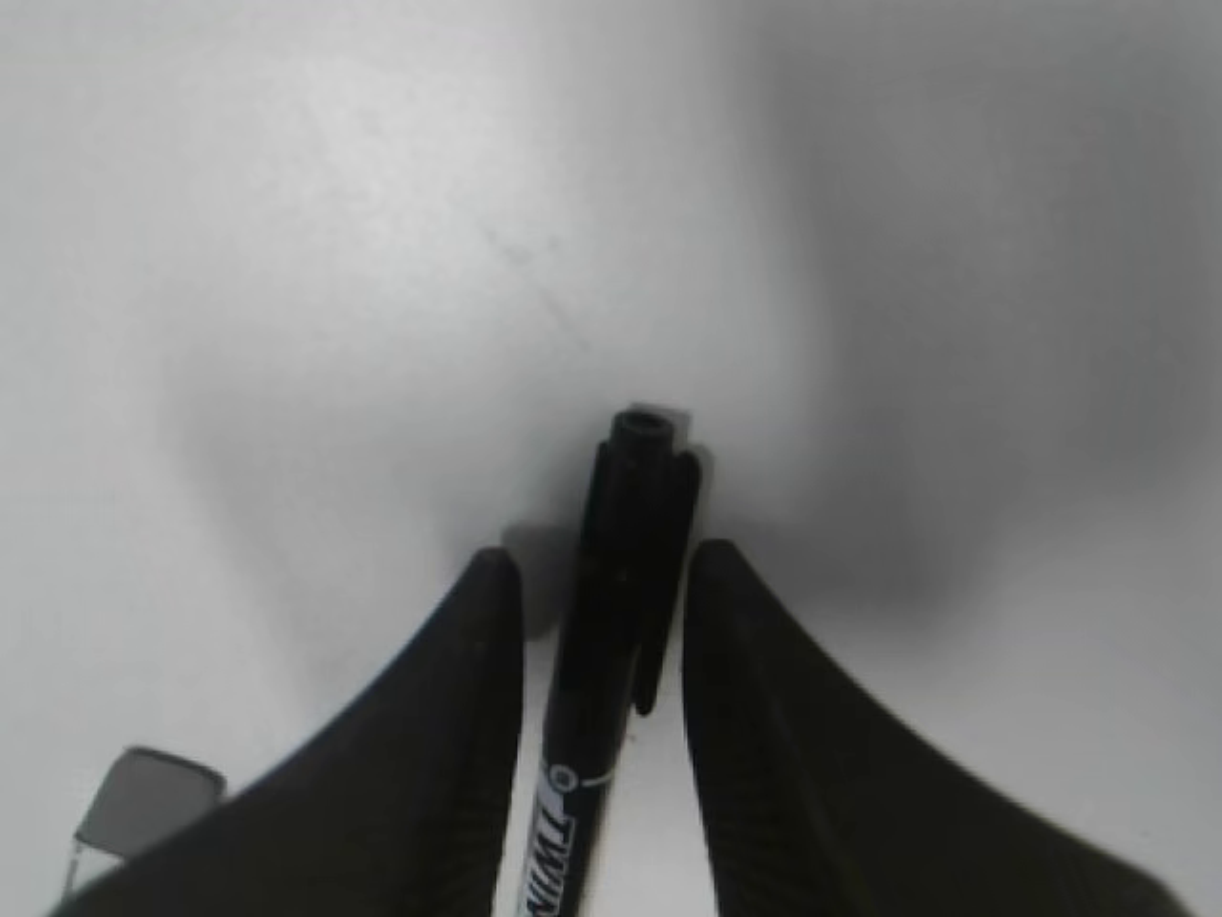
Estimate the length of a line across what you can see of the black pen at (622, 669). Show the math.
Actual span ≈ 1.4 cm
Opposite edges: (555, 655), (660, 677)
Span in pixels = sqrt((660 - 555)^2 + (677 - 655)^2) = 107 px
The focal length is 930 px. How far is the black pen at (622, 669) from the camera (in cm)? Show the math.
Distance = focal length * actual span / span in pixels = 930 * 1.4 / 107 = 12.2 cm
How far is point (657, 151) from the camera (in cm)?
10.2
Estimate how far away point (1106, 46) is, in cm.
9.9
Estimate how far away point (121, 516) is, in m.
0.118
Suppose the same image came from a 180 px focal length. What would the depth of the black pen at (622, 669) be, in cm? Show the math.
Distance = focal length * actual span / span in pixels = 180 * 1.4 / 107 = 2.4 cm
